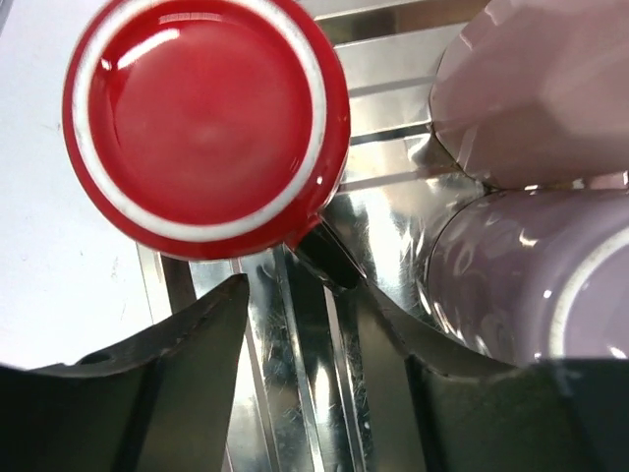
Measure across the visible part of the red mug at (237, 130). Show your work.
Real size ≈ 7.9 cm
Edge pixels: (64, 130), (349, 130)
Size in pixels = 349 - 64 = 285 px
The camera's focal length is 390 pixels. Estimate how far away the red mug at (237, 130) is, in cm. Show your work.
Depth = focal length · real size / size in pixels = 390 · 7.9 / 285 = 10.8 cm
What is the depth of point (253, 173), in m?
0.109
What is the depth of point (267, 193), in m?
0.109
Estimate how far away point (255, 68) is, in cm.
10.9
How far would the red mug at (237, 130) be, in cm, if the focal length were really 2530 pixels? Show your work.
Depth = focal length · real size / size in pixels = 2530 · 7.9 / 285 = 70.1 cm
